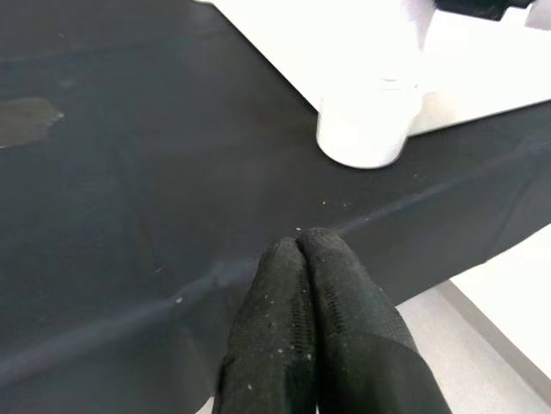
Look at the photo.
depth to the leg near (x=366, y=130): 21.8 cm.
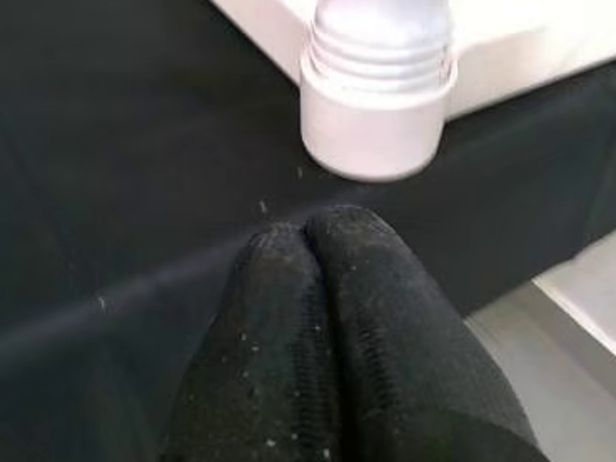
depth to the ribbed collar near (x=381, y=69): 23.4 cm.
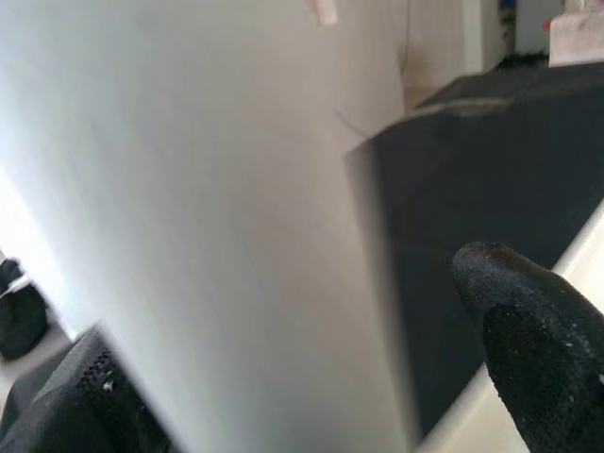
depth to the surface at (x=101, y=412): 6.2 cm.
